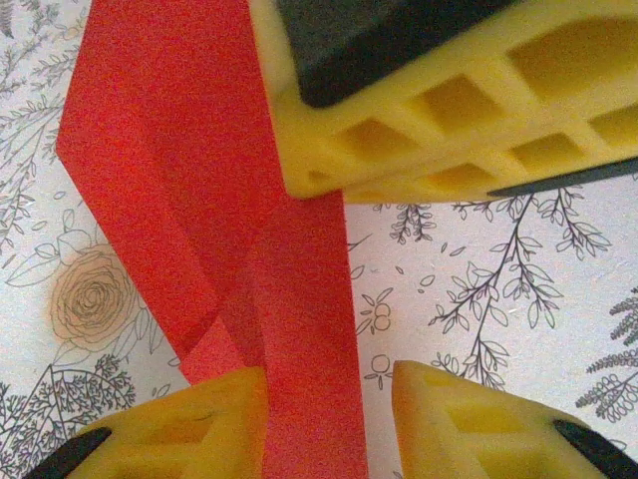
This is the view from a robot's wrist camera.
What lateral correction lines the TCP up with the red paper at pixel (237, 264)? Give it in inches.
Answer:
1.2 inches to the left
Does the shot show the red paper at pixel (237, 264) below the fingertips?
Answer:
no
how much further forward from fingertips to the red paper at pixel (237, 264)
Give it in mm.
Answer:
48 millimetres
